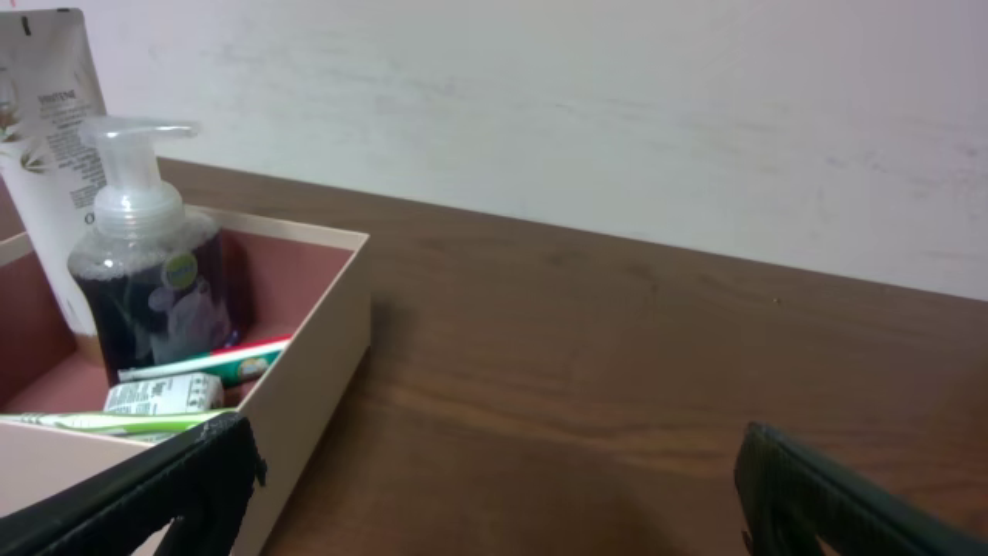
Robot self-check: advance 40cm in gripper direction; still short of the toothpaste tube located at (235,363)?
no
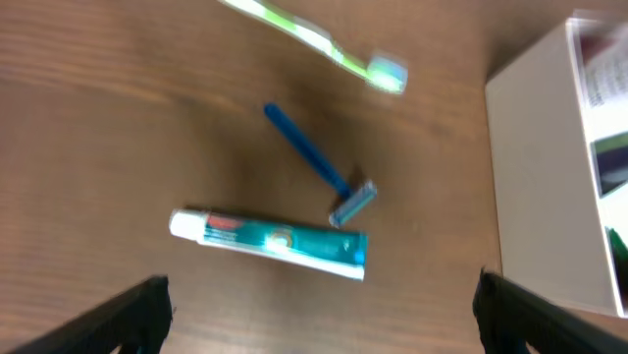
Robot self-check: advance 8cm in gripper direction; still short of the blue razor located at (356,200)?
yes
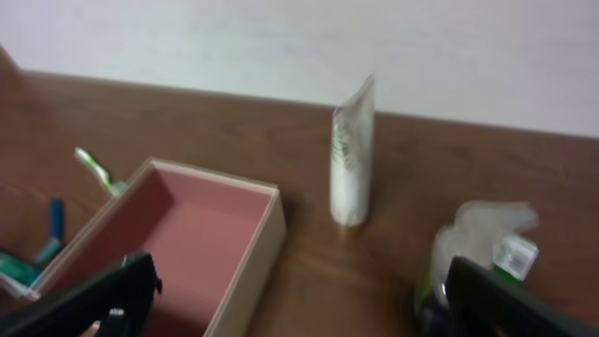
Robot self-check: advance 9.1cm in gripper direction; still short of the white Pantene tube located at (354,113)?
yes
